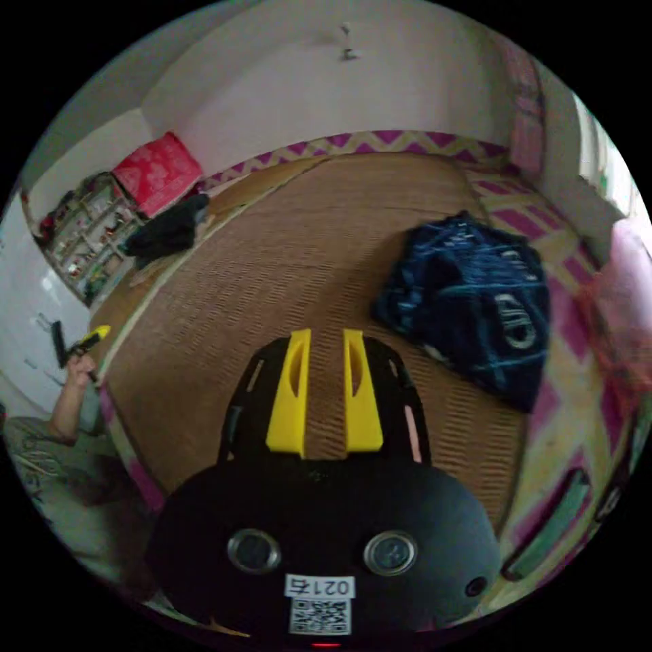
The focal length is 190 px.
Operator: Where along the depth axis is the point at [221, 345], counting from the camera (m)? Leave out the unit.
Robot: 0.285
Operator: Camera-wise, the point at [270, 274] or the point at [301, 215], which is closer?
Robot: point at [270, 274]
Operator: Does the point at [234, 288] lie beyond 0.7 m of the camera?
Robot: no
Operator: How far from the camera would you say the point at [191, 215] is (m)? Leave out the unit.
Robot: 0.479
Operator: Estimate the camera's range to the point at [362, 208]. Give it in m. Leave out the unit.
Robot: 0.454
